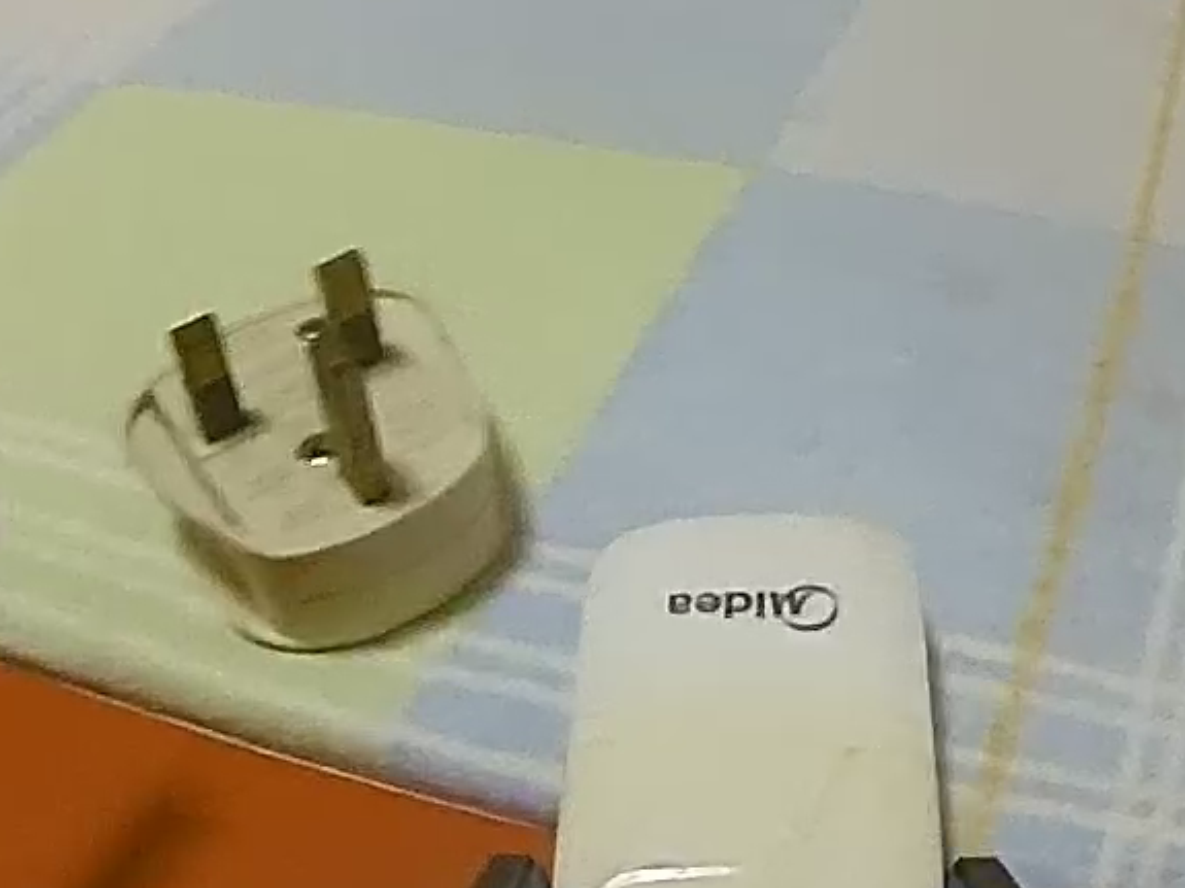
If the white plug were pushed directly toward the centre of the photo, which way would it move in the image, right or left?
right

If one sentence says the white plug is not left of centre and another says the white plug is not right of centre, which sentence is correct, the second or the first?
the second

